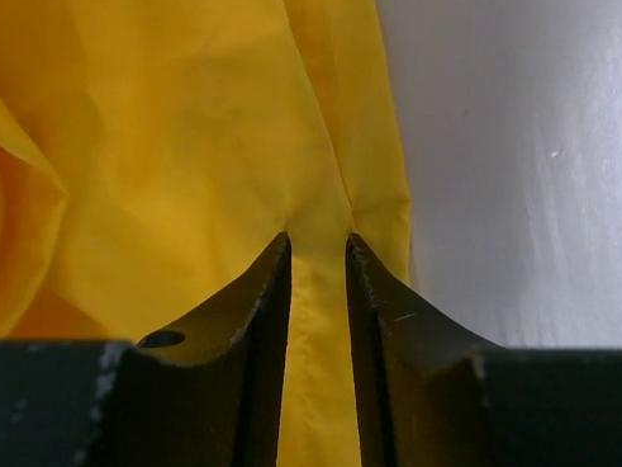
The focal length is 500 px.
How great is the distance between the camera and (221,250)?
0.157 m

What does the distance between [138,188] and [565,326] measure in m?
0.138

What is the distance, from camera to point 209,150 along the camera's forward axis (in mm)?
149

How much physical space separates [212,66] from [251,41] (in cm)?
1.4

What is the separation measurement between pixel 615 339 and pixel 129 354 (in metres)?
0.152

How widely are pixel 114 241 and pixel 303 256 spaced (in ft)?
0.201

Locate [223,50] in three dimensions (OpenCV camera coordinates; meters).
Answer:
(-0.025, -0.051, 0.138)

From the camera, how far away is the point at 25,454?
33 millimetres

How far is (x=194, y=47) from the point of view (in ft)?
0.461

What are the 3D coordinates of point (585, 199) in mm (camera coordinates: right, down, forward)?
(76, -9, 135)

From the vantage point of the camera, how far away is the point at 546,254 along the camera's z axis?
5.72 inches

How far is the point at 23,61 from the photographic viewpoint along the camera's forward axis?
6.00 inches

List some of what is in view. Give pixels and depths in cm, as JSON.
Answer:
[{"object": "yellow fabric", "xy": [162, 104], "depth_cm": 14.9}]

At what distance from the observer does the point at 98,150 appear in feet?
0.503

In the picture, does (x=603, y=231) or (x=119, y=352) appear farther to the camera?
(x=603, y=231)

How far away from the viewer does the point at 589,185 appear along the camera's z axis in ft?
0.439

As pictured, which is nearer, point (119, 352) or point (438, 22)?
point (119, 352)
